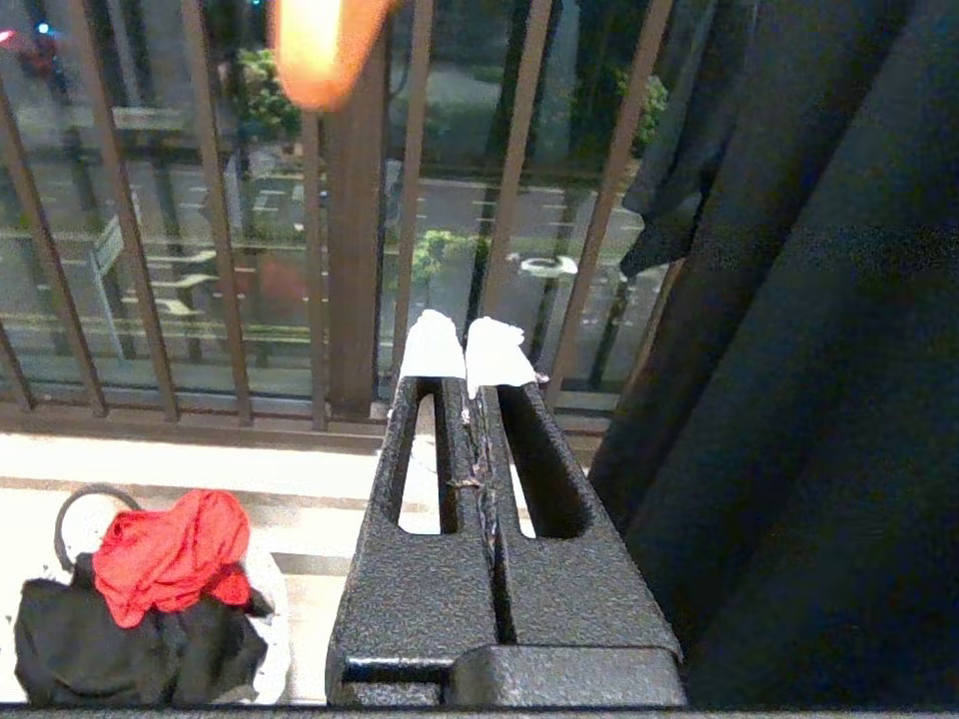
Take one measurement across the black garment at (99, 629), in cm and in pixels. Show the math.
Actual size ≈ 31.2 cm
Edges: (14, 629), (255, 631)
Apparent size = √((255 − 14)² + (631 − 629)²) = 241 px
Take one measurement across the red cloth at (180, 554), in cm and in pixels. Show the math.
Actual size ≈ 20.4 cm
Edges: (95, 571), (248, 541)
Apparent size = √((248 − 95)² + (571 − 541)²) = 156 px
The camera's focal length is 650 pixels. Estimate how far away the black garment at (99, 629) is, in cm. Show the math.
Depth = focal length × actual size / apparent size = 650 × 31.2 / 241 = 84.1 cm
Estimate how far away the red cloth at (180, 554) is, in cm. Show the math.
Depth = focal length × actual size / apparent size = 650 × 20.4 / 156 = 85.0 cm
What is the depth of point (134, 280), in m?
1.01
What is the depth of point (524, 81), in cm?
76.6
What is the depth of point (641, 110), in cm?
77.6
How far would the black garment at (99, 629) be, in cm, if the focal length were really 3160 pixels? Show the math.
Depth = focal length × actual size / apparent size = 3160 × 31.2 / 241 = 409.1 cm
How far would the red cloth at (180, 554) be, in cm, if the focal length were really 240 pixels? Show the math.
Depth = focal length × actual size / apparent size = 240 × 20.4 / 156 = 31.4 cm
